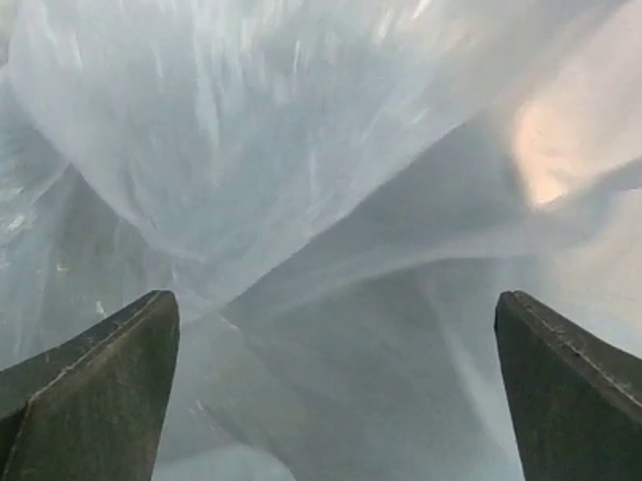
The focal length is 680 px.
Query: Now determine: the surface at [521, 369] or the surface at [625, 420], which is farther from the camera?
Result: The surface at [521, 369]
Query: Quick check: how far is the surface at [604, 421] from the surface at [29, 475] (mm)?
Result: 73 millimetres
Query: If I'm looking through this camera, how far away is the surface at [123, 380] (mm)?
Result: 116 millimetres
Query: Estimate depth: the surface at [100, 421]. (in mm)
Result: 105 millimetres
